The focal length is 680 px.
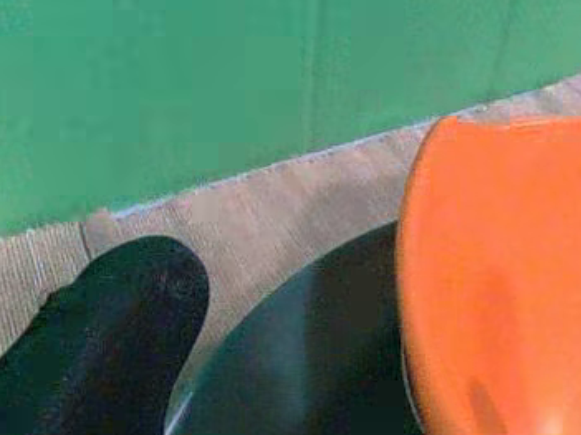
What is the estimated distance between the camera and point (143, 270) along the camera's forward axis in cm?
8.7

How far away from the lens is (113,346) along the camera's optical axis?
73 mm

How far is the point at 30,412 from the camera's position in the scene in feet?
0.208

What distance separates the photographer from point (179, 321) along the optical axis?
0.090 metres

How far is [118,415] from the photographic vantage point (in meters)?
0.073

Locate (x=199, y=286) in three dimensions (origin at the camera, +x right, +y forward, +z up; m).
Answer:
(-0.013, 0.099, -0.010)

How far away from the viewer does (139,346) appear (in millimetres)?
78

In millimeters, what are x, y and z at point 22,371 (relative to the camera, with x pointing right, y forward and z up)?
(-26, 68, -15)

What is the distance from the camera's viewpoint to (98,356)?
0.071 m

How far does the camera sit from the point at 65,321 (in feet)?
0.246

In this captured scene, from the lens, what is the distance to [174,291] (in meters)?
0.089
